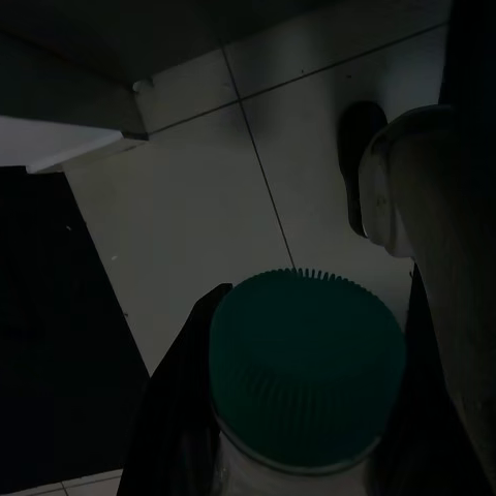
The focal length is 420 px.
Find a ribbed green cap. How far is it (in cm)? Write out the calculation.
Pixel: (308, 351)
Endpoints: (307, 271), (307, 466)
Size in pixels = 466 - 271 = 195 px
True size ~ 3.3 cm
Distance from the camera = focal length * true size / size in pixels = 420 * 3.3 / 195 = 7.1 cm
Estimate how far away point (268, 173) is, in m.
0.625
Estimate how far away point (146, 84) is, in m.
0.604
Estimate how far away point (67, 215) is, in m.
0.671
